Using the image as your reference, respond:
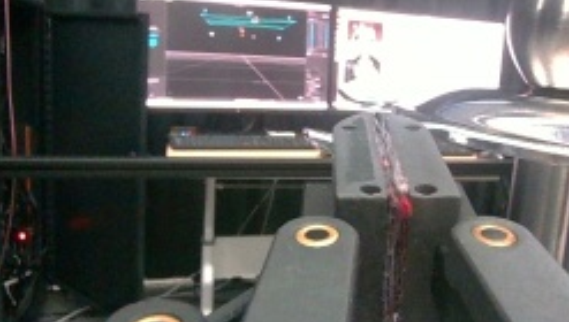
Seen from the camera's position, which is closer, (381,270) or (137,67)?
(381,270)

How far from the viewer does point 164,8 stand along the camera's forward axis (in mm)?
1484

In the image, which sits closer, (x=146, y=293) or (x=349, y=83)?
(x=349, y=83)

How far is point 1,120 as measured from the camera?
1.319 m

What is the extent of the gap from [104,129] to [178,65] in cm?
33.2

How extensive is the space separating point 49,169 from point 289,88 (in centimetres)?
80.9

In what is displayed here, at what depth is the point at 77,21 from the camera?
166.0 cm

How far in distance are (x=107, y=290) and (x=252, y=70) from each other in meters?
0.906

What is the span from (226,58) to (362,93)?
462 millimetres

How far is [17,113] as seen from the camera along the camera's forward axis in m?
1.716

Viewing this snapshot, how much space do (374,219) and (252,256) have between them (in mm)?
1674

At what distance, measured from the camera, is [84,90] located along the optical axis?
5.521 ft

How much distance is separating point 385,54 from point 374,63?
50 mm

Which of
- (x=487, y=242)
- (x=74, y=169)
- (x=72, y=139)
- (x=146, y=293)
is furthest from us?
(x=146, y=293)

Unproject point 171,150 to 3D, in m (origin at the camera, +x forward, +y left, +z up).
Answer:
(1.406, 0.305, 0.030)

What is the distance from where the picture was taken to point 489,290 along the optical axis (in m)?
0.061

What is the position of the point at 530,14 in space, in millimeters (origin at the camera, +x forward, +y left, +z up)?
(117, -61, 36)

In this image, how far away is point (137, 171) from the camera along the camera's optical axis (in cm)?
104.8

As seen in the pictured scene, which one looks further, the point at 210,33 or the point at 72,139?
the point at 72,139

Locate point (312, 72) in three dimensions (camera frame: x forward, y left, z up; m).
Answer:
(1.628, -0.093, 0.291)

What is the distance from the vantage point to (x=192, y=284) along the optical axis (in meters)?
2.160

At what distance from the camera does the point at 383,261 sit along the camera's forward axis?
0.083 m

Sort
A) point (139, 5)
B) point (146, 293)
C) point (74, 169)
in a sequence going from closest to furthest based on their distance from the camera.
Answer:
1. point (74, 169)
2. point (139, 5)
3. point (146, 293)
